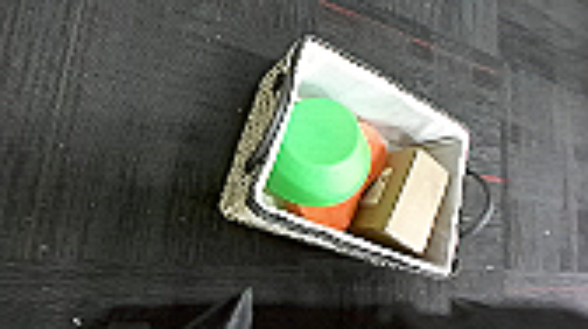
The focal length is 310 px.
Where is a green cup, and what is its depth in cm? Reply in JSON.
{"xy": [320, 166], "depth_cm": 48.6}
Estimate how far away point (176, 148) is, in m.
0.534
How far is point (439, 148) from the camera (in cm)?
62.6
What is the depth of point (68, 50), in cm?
48.0
